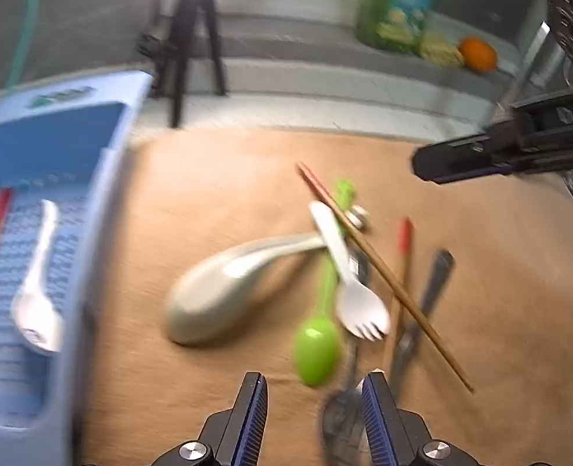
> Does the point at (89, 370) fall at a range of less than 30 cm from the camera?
Yep
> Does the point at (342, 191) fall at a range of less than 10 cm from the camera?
Nope
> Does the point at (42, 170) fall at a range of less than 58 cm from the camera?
Yep
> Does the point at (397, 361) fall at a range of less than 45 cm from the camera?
Yep
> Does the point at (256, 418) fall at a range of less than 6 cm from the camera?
Nope
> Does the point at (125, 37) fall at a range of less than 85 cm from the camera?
Yep
